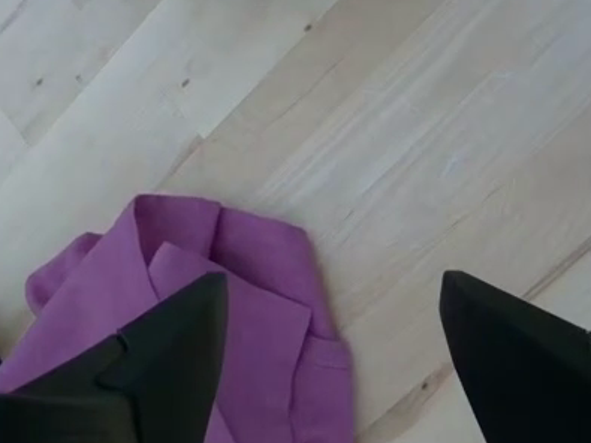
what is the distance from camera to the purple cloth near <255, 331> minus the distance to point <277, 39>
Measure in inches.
-1.6
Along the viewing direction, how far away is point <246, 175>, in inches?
11.4
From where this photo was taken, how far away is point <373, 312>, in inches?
10.4
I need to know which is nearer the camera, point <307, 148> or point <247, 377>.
point <247, 377>
